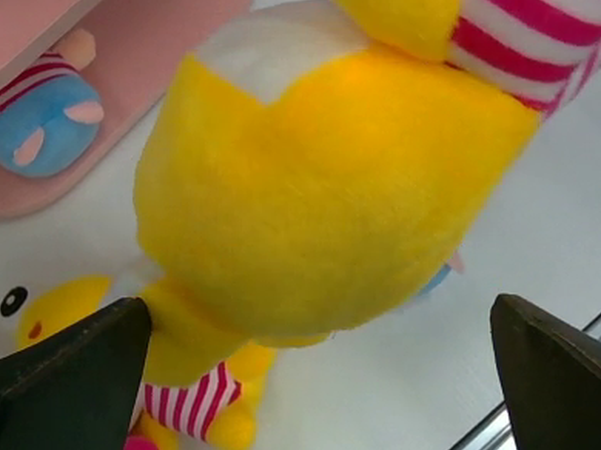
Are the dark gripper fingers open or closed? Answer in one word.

Open

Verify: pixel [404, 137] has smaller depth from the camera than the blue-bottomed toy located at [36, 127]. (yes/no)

Yes

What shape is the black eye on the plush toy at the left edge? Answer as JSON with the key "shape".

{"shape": "round"}

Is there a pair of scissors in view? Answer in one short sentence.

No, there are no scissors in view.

